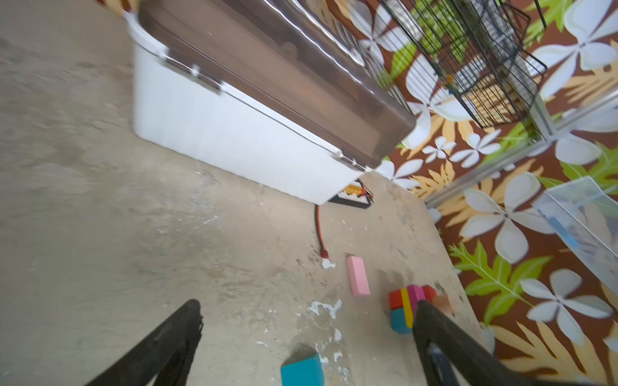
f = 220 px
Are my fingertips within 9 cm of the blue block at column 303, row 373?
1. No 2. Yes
1
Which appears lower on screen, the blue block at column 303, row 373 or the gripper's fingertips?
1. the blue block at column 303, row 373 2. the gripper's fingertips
1
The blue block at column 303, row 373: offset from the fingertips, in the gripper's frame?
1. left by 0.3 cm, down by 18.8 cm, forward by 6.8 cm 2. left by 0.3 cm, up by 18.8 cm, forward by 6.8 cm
1
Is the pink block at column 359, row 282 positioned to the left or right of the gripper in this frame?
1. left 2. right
2
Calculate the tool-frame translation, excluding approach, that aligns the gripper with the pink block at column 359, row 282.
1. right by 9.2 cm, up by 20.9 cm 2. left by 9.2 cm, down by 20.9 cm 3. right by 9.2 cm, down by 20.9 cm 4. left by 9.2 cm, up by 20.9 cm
3
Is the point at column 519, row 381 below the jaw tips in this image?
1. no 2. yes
2
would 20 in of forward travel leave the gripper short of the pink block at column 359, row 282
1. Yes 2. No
2
